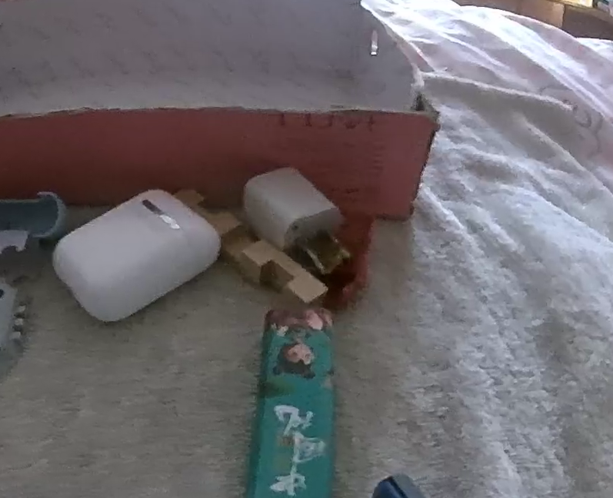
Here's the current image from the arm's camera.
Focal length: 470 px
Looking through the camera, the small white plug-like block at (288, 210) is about 0.168 m away.
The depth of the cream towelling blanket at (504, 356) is 0.162 m.
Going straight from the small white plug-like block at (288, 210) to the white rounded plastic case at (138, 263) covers 0.056 m.
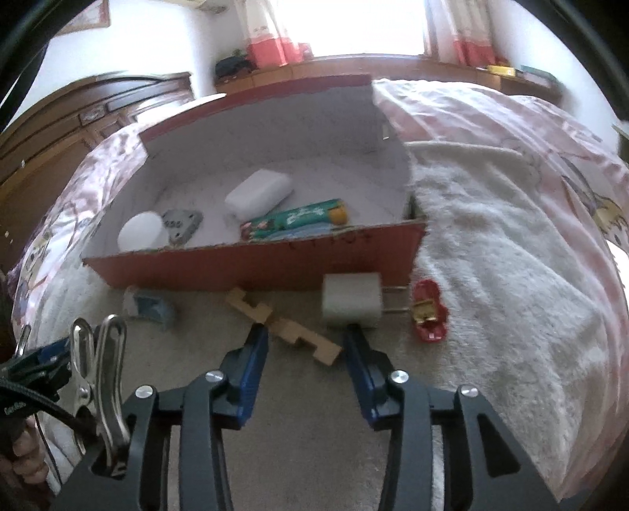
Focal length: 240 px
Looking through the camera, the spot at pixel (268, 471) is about 0.089 m away.
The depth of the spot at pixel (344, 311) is 0.111 m.
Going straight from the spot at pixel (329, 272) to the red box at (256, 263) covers 0.039 m.
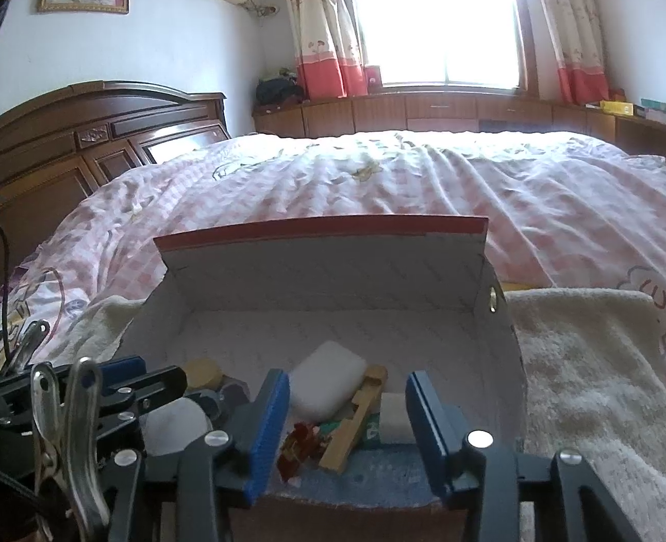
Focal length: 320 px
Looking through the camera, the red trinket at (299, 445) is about 0.156 m away.
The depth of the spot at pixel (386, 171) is 0.470 m.
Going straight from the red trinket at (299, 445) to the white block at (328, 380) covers 0.046 m.
